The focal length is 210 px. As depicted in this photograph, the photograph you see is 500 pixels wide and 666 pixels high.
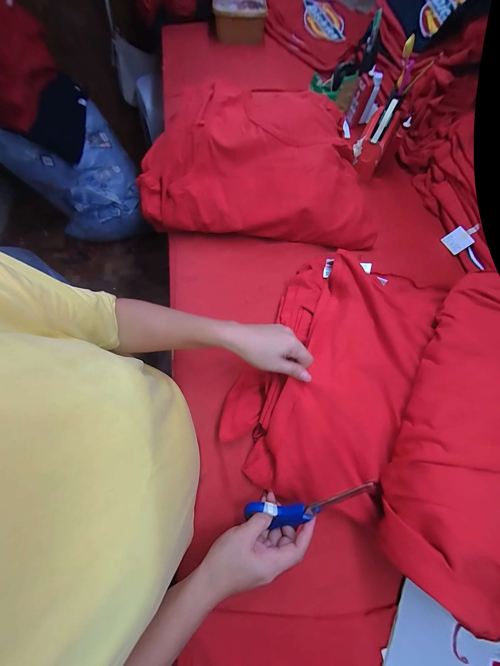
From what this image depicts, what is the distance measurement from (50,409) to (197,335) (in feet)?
0.550

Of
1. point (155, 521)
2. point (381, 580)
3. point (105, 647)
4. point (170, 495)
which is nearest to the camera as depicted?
point (105, 647)

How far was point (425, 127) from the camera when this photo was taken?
1.775ft

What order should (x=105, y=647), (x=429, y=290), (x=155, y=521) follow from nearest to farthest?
(x=105, y=647) < (x=155, y=521) < (x=429, y=290)

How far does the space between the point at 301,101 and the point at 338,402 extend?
615mm

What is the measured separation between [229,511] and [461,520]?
283 millimetres

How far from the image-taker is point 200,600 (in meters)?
0.231

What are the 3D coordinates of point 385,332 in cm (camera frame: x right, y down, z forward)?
(24.0, -0.1, 37.5)

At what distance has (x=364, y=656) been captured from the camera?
10.94 inches

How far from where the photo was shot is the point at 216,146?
432mm

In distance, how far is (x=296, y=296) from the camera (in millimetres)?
430

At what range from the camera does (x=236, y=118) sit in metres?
0.439

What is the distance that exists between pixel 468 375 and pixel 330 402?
0.189 meters

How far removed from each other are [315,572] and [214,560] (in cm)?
17.2

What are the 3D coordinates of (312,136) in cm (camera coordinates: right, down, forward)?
(12.9, -40.9, 44.2)

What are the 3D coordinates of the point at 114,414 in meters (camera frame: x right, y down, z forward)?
(-0.118, 0.071, 0.186)

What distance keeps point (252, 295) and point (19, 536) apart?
415 mm

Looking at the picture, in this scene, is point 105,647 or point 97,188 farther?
point 97,188

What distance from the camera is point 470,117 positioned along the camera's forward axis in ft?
1.637

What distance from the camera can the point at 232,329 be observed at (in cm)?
28.7

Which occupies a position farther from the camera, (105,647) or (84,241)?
(84,241)

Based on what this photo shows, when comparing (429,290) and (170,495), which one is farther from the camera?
(429,290)

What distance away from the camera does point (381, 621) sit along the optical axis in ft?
0.954
